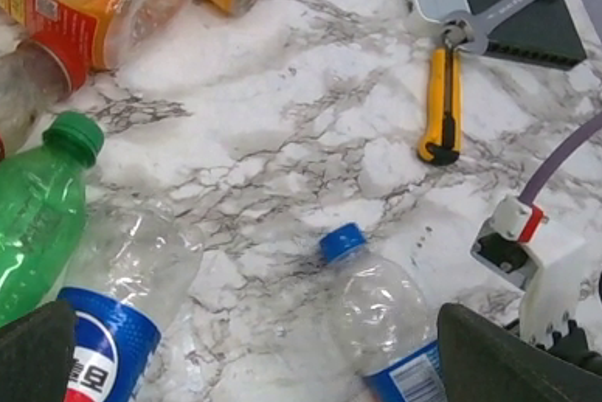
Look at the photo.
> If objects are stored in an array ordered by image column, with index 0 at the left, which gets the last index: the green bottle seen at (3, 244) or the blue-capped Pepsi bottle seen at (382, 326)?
the blue-capped Pepsi bottle
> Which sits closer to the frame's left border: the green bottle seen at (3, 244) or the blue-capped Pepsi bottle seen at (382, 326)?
the green bottle
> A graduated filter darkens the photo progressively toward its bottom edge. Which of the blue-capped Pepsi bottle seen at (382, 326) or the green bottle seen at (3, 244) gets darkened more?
the blue-capped Pepsi bottle
